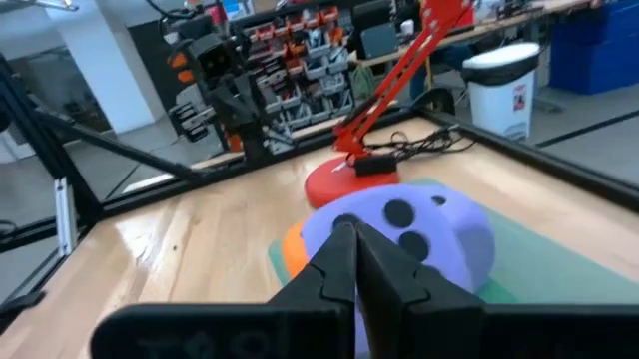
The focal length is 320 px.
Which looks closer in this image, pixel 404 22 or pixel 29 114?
pixel 29 114

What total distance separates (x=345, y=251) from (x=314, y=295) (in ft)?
0.074

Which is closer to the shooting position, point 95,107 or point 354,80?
point 354,80

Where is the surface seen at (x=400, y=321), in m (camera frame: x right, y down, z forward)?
(0.015, 0.026, 0.061)

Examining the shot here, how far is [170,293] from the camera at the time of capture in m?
0.391

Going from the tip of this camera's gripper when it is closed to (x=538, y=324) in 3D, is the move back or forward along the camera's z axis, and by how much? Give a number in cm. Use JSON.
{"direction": "back", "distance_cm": 7.4}

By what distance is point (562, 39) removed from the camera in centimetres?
247.8

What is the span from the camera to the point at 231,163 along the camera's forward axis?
2.319ft

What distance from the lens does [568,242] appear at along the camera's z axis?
30.2cm

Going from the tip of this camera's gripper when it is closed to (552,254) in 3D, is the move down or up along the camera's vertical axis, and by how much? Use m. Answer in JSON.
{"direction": "down", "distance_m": 0.048}

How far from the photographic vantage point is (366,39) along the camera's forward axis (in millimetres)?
1998

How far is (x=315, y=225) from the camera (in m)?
0.180

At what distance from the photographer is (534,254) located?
0.976 ft

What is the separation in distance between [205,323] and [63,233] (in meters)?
0.707

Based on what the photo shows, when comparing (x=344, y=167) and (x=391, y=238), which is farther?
(x=344, y=167)

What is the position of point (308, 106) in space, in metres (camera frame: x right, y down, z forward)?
(-0.095, -0.514, 2.190)

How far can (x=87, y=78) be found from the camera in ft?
14.562

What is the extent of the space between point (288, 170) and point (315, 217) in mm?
455

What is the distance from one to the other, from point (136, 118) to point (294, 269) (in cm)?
532.9

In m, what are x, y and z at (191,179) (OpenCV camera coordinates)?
(-0.272, -0.007, 0.673)

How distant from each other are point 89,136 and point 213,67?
1.076ft

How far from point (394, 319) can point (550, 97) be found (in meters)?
3.165

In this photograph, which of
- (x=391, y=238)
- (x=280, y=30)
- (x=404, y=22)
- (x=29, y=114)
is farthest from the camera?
(x=404, y=22)

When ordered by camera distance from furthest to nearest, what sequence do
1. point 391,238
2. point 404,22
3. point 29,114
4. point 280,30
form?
1. point 404,22
2. point 280,30
3. point 29,114
4. point 391,238

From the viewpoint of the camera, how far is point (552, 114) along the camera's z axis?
229.4 cm

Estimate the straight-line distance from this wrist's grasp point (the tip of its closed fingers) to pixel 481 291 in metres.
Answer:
0.224

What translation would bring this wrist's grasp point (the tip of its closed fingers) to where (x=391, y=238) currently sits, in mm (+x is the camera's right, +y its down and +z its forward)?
(25, 11, 58)
